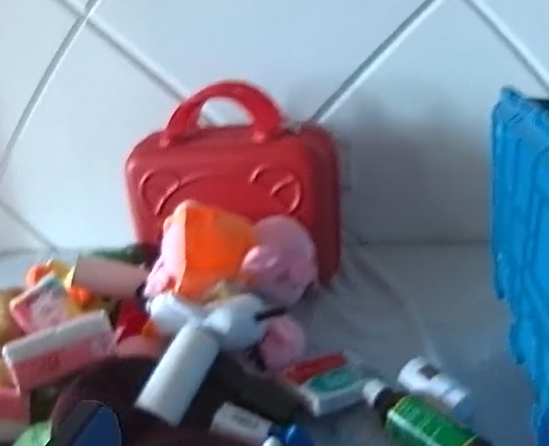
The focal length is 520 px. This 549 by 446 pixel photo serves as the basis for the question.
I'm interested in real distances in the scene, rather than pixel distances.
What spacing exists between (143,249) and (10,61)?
482 millimetres

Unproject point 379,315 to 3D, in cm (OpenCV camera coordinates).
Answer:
(13.9, 12.4, 67.6)

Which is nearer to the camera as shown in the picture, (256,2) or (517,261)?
(517,261)

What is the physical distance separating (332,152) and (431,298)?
248mm

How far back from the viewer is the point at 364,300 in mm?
713

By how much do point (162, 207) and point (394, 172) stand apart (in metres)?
0.378

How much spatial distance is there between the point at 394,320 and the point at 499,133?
280 mm

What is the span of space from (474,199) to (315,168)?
0.334 m

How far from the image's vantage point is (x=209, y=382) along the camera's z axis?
516mm

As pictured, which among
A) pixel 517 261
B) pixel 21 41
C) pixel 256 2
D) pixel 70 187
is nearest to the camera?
pixel 517 261

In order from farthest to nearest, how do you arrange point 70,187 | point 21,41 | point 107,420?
point 70,187 > point 21,41 > point 107,420

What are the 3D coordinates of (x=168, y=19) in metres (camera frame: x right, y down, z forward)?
(-0.178, -0.331, 0.789)

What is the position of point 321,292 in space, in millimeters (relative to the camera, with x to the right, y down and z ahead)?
(68, 101, 747)

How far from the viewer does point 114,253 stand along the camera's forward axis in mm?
710

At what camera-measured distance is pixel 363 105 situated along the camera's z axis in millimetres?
798

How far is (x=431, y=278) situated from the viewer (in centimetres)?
75.5

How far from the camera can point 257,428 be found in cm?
46.1

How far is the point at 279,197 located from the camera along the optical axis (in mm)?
668

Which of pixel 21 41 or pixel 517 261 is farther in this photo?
pixel 21 41

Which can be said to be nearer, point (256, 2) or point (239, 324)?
point (239, 324)

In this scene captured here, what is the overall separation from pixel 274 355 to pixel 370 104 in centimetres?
44.0

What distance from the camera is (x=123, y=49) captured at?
82.0cm

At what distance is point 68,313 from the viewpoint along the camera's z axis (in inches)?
22.81
